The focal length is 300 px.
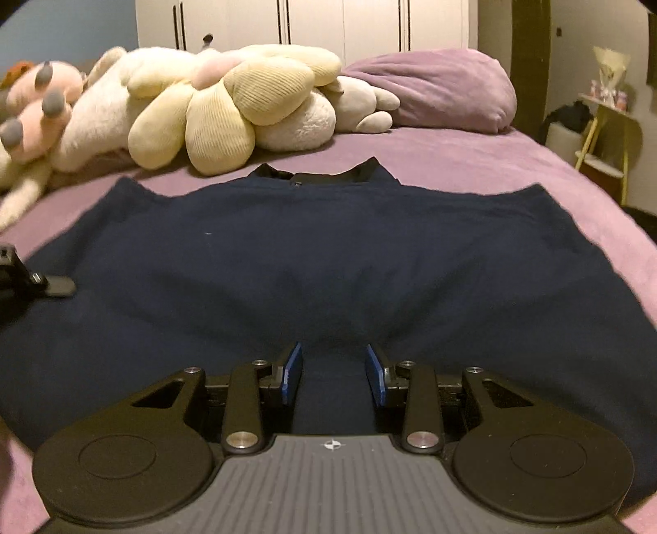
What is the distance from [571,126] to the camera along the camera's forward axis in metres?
1.529

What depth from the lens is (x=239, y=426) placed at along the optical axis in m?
0.061

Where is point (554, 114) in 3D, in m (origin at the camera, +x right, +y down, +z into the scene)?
(1.797, -1.314, 1.691)

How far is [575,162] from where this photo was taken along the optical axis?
1498 millimetres

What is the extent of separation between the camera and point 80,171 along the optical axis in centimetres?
67.7

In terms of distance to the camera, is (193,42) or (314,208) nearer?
(314,208)

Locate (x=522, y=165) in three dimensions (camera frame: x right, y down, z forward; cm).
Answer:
(36.9, -21.6, 47.6)

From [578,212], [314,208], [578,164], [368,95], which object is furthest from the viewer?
[578,164]

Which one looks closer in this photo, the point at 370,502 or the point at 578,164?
the point at 370,502

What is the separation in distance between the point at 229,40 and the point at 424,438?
2.440 m

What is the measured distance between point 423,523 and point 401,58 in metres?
0.975

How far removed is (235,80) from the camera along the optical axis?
0.483m

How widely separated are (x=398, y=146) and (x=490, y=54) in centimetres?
364.7

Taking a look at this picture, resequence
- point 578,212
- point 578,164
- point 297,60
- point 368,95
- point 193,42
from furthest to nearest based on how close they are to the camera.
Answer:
point 193,42
point 578,164
point 368,95
point 297,60
point 578,212

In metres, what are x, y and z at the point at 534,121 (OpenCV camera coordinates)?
(2.139, -1.645, 2.376)

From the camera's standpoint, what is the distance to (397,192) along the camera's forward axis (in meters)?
0.286

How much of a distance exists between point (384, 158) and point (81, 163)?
2.933 feet

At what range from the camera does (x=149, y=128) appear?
0.511 metres

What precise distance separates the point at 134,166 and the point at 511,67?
405.8cm

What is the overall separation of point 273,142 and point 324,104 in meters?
0.132

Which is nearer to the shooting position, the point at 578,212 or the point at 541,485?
the point at 541,485

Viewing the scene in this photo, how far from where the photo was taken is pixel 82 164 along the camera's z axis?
0.660 m

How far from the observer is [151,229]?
256 millimetres
